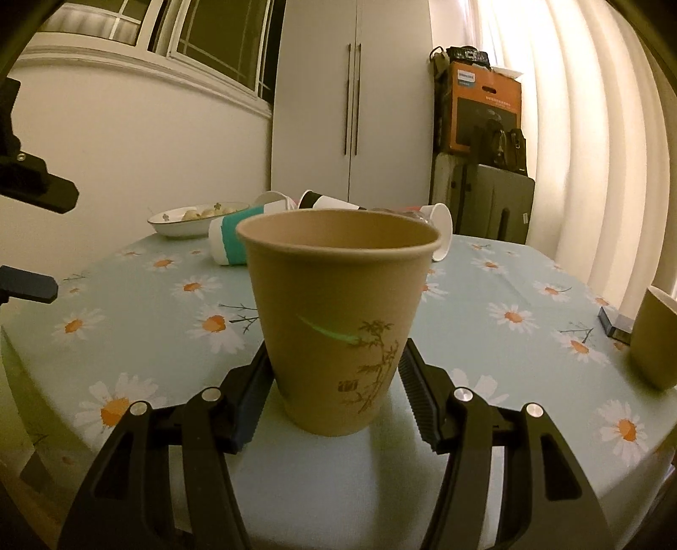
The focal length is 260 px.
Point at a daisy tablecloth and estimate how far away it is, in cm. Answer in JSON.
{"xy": [508, 275], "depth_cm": 29.2}
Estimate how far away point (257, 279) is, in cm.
7.5
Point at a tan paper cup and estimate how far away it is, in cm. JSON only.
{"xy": [339, 322], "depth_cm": 6.8}
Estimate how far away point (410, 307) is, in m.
0.075
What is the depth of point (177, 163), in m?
0.741
